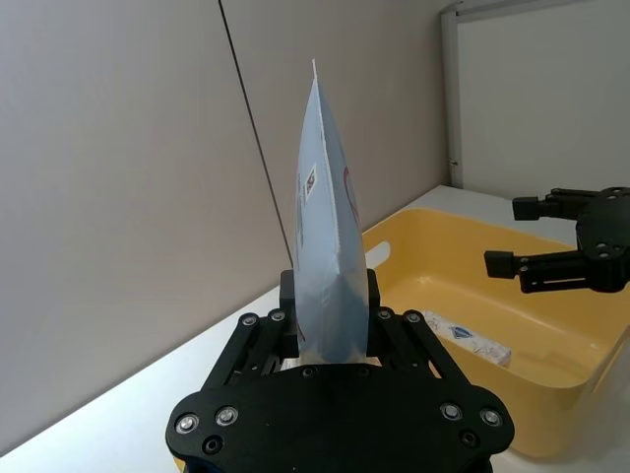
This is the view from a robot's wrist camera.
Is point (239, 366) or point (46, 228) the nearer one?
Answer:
point (239, 366)
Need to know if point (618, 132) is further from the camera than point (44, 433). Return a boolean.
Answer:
True
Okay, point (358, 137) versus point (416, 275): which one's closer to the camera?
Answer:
point (416, 275)
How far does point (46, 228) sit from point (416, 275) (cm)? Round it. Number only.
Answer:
50
